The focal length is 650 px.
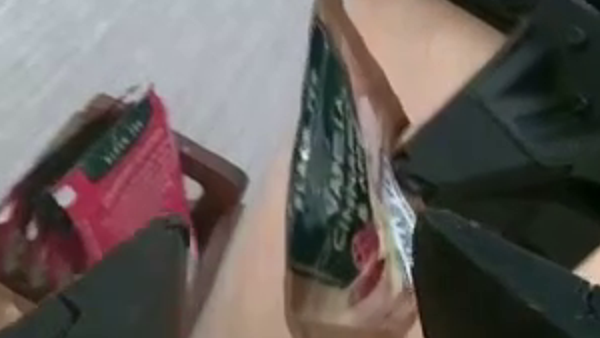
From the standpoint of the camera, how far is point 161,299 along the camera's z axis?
0.083 meters

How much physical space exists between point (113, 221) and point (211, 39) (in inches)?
9.00

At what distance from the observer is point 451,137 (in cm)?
16.5

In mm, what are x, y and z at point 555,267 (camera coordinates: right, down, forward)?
(31, 12, 86)

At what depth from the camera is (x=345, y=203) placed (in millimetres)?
133

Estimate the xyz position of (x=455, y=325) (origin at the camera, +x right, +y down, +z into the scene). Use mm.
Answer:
(21, 21, 93)

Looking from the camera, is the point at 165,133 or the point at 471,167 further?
the point at 165,133

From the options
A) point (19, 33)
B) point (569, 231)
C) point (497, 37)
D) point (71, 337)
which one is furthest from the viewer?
point (497, 37)

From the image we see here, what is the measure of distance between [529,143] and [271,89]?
0.238 metres

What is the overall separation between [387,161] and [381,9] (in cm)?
39.0

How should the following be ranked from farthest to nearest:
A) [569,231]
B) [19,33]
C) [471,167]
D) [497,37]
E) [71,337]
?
[497,37] → [19,33] → [569,231] → [471,167] → [71,337]

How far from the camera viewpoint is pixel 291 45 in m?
0.428

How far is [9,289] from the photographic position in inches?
7.46

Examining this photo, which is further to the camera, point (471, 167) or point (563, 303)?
point (471, 167)

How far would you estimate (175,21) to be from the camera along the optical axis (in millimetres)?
387

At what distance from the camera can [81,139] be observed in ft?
0.631

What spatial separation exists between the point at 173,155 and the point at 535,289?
15.9 cm

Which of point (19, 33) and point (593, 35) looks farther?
point (19, 33)

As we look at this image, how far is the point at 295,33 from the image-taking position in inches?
17.28

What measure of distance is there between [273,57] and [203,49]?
0.162ft

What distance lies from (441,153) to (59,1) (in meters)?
0.267

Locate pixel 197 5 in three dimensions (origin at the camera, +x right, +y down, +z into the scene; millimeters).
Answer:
(-67, -106, 406)

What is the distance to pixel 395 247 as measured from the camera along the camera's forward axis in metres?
0.140
